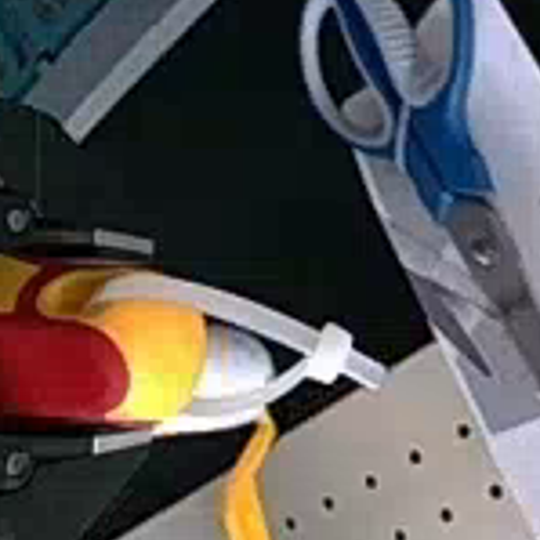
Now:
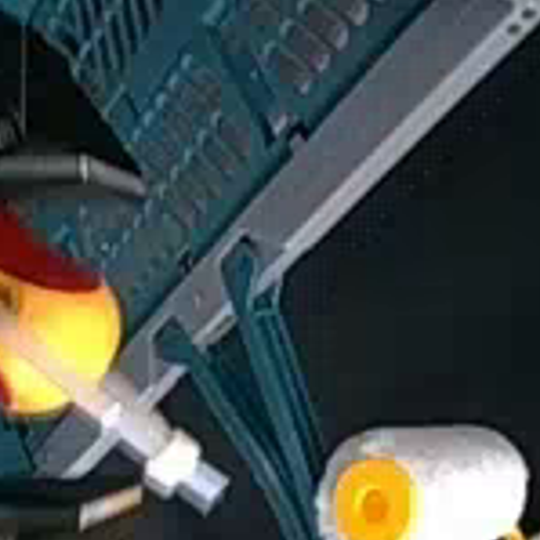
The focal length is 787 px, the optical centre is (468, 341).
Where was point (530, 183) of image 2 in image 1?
[290, 122]
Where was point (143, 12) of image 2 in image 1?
out of view
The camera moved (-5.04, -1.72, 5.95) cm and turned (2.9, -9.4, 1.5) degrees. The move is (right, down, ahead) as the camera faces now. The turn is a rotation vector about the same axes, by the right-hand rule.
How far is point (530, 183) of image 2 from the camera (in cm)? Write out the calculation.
Same point in image 1: (290, 122)
Lens distortion: small
With the camera's turn undone = (290, 122) rotated by (-2.9, 9.4, -1.5) degrees = (418, 172)
Shift in x = 418 - 530 = -112 px
Pixels from centre = 418 - 468 = -50 px
Depth = (focal length * move right - pixels from centre * move ahead) / shift = (787 * (-5.04) - (-50) * 5.95) / (-112) = (-3966.48 - (-297.5)) / (-112) = -3668.98 / (-112) = 32.8 cm
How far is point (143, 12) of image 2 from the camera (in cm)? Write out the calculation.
Same point in image 1: out of view, so can't triangulate
Depth by eye ≈ 26.3 cm
